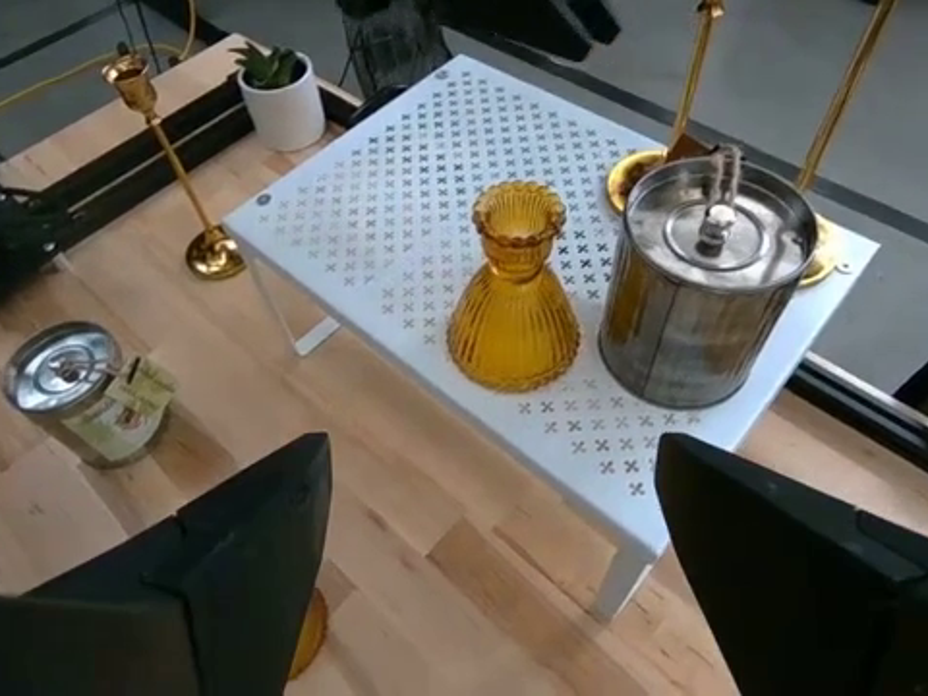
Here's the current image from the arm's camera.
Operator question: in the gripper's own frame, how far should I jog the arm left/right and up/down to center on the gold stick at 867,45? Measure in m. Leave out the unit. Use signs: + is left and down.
[-0.163, -0.084]
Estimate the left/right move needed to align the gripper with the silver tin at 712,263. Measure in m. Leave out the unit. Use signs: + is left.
-0.095
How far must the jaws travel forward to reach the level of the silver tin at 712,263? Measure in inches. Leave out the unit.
5.8
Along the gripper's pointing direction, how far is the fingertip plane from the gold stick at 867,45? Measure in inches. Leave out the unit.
7.4
